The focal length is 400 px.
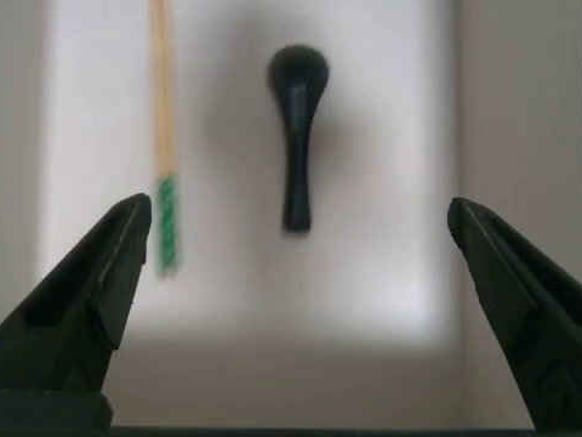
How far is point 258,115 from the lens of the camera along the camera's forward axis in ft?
1.07

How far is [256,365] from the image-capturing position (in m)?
0.30

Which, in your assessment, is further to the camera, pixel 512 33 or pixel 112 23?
pixel 112 23

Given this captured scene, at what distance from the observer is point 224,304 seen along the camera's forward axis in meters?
0.31

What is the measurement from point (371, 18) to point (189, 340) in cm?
30.0

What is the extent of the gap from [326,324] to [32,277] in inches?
9.04

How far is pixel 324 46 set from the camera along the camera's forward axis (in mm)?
331

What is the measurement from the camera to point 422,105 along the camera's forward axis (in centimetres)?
32.5

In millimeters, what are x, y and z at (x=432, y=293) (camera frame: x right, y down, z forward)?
(105, 56, 303)

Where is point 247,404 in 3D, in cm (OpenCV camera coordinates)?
(-3.3, 14.0, 29.8)

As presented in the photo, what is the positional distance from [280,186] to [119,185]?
133mm

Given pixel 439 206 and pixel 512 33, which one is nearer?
pixel 512 33

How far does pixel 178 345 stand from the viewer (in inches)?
12.08

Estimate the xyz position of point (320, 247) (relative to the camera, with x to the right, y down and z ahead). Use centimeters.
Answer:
(2.2, 2.2, 31.1)

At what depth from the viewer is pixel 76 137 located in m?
0.32

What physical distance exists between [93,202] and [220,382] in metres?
0.18

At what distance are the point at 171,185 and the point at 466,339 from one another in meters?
0.25

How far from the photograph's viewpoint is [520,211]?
0.21 meters

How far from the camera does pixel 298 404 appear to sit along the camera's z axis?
0.966ft

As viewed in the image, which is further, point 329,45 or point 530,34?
point 329,45

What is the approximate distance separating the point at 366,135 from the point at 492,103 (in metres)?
0.10
